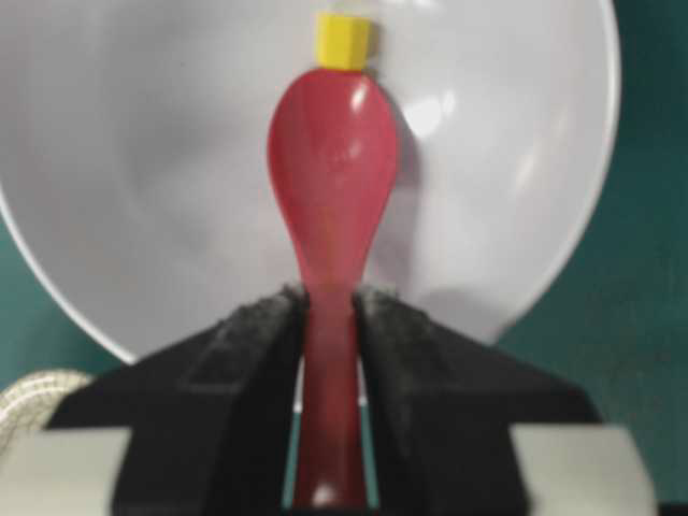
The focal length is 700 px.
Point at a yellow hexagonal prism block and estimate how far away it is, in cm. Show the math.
Location: (344, 40)
Endpoints: (316, 40), (367, 44)
Span in the image = sqrt((367 - 316)^2 + (44 - 40)^2) = 51 px
Actual span ≈ 1.4 cm
Depth = focal length * actual span / span in the image = 700 * 1.4 / 51 = 19.2 cm
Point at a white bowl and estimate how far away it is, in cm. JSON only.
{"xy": [129, 160], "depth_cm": 19.0}
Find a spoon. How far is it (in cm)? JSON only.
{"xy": [330, 215], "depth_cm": 17.8}
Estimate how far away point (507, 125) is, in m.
0.181
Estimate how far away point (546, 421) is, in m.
0.081
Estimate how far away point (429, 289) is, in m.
0.179
